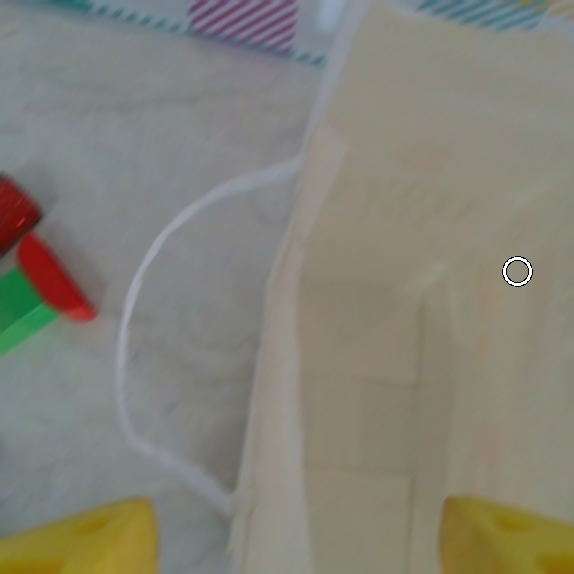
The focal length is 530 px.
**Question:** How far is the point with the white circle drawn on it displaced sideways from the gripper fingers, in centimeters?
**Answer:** 11.3 cm right

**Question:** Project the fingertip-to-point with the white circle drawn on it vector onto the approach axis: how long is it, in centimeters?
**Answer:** ~18.4 cm

